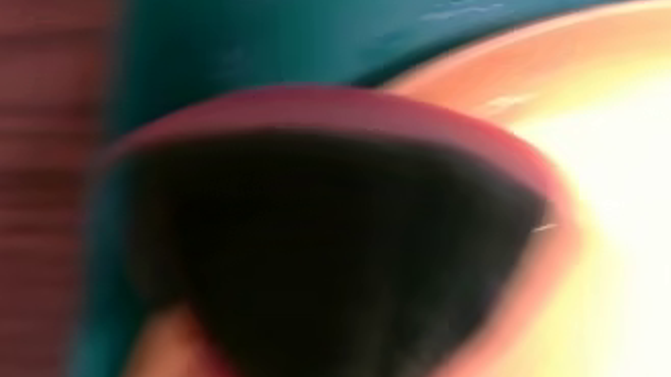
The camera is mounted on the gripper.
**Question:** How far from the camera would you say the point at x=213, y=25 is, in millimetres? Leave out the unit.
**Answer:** 115

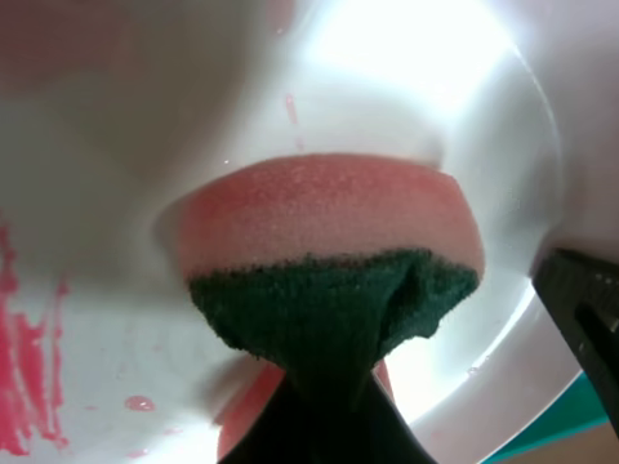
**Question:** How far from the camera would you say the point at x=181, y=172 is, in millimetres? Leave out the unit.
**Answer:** 76

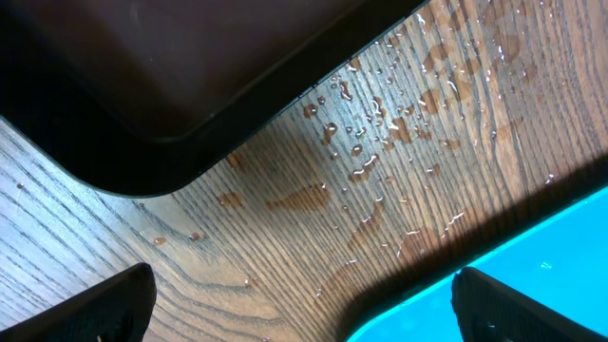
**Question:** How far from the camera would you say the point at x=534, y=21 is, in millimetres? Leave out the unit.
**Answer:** 143

